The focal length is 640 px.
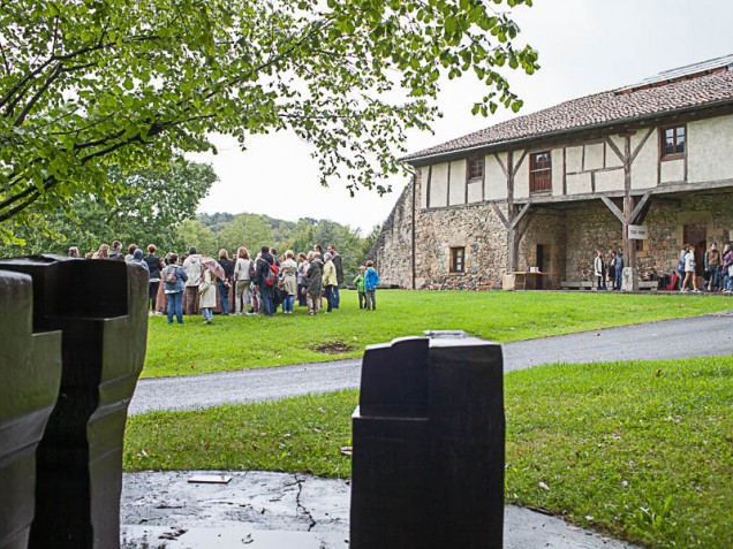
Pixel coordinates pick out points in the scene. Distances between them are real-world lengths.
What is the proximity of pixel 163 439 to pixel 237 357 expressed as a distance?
19.7ft

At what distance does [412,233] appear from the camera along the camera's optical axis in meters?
28.7

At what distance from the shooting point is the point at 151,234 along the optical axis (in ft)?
118

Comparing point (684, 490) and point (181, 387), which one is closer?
point (684, 490)

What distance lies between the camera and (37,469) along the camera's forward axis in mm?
1840

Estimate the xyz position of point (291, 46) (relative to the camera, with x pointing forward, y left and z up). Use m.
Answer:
(5.57, 0.66, 1.99)

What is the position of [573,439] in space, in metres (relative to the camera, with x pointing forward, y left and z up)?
(4.40, -1.41, -1.13)

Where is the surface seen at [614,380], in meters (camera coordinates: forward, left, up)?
(6.65, -2.55, -1.09)

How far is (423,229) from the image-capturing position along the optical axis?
28041 mm

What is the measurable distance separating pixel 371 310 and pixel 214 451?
12.2 metres

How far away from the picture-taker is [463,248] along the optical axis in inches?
1043

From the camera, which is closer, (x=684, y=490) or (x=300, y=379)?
(x=684, y=490)

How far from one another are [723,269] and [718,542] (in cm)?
1971

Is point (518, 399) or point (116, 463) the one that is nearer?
point (116, 463)

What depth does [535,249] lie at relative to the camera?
1000 inches

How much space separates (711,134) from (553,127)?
16.9ft

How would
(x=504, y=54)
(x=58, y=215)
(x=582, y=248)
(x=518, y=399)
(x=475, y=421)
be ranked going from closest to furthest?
(x=475, y=421) → (x=504, y=54) → (x=518, y=399) → (x=582, y=248) → (x=58, y=215)

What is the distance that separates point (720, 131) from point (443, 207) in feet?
35.4

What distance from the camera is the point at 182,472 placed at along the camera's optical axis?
3580 mm

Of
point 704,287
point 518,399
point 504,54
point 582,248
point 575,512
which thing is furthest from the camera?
point 582,248

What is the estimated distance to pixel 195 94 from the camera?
5010mm

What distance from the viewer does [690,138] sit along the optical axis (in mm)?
19947

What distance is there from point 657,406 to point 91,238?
32.4 m
